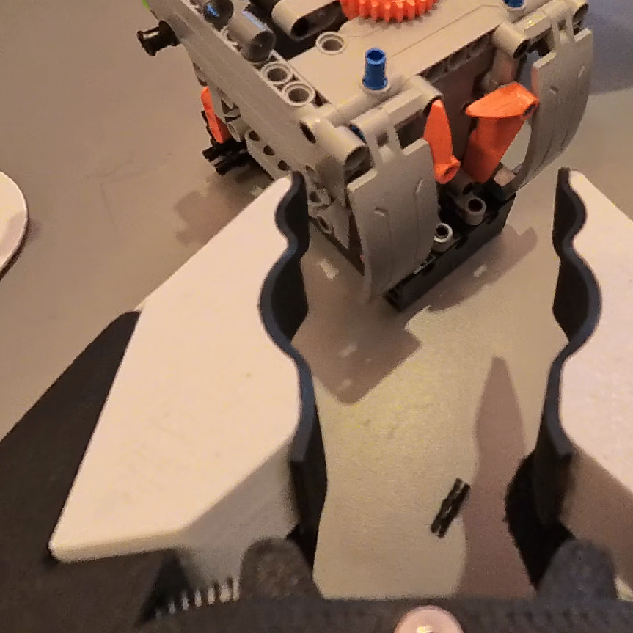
please estimate depth for the surface at x=407, y=107
5.2 inches.

Where along the depth axis is the surface at x=111, y=395, counting from the camera?
Roughly 3.4 inches.

What depth would a depth sensor at the camera report for the surface at x=266, y=114?
I'd estimate 5.9 inches.

Distance between the surface at x=407, y=107 and the surface at x=407, y=412 please
4.2 inches

Is the surface at x=383, y=180 more distant from the camera than 4 inches?
Yep.

Is the surface at x=392, y=171 at less than 11 inches from the camera?
Yep.

Can you tell me whether the surface at x=407, y=412 or the surface at x=396, y=118 is closer to the camera?
The surface at x=396, y=118 is the nearer one.

